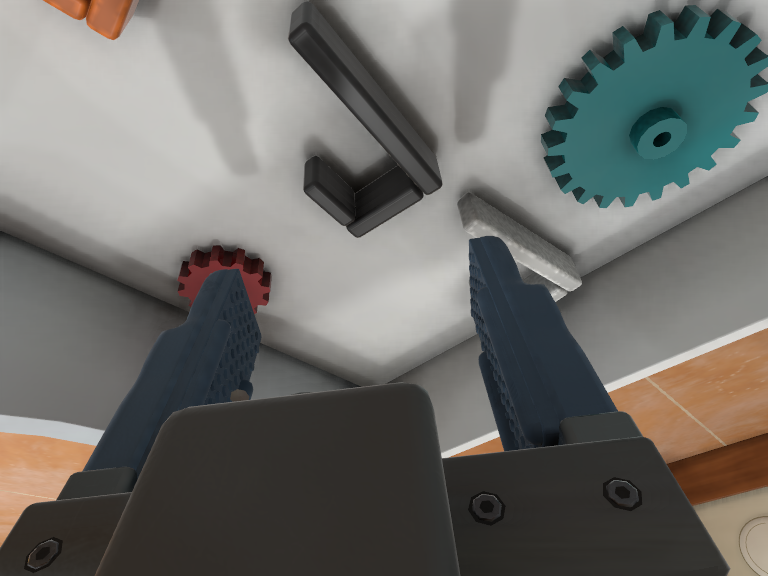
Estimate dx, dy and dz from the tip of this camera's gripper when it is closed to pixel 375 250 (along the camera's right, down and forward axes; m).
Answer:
(0.004, -0.017, 0.060)

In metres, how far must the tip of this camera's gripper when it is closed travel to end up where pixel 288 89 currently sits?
0.07

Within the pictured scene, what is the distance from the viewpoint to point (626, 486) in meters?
0.07

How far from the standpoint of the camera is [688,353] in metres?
0.19

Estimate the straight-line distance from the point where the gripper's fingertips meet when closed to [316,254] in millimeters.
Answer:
65

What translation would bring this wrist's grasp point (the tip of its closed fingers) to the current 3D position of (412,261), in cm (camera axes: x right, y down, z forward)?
(2.1, -1.3, 6.7)

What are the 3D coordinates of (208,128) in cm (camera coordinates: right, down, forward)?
(-6.0, -5.4, 16.7)

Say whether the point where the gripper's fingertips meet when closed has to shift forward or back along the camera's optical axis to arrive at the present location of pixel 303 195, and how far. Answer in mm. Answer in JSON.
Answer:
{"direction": "forward", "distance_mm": 33}

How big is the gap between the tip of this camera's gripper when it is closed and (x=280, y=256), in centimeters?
7.1

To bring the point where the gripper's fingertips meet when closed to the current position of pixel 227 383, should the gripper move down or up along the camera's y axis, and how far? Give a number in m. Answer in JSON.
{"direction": "down", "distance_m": 0.025}

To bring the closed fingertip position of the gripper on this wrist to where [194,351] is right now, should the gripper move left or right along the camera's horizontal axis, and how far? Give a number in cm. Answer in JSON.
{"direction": "left", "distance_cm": 3.8}

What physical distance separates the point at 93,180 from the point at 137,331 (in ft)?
0.23

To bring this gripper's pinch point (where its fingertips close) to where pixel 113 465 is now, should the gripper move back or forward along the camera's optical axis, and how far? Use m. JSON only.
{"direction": "back", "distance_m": 0.067}

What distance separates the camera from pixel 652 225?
219 mm

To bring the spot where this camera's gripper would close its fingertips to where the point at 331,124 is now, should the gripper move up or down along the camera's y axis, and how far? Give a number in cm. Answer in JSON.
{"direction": "up", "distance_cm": 5.7}

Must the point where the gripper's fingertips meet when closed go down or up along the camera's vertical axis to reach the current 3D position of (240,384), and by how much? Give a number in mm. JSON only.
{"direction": "down", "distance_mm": 27}

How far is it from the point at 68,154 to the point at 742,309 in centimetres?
25.3

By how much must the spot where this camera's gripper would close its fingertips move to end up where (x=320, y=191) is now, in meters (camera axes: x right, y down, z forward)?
(-0.014, -0.034, 0.010)

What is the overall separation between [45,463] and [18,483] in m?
0.18

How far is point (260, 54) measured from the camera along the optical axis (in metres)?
0.15
